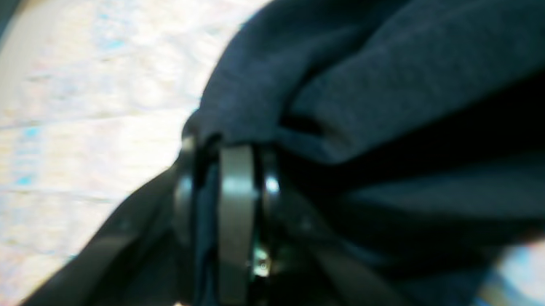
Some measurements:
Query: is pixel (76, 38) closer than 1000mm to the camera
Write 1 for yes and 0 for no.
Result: 1
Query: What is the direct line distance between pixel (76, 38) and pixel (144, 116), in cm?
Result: 23.7cm
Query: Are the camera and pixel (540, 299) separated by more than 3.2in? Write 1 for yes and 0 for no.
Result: 1
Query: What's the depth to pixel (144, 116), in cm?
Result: 42.6cm
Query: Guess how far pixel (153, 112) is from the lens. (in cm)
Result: 41.7cm
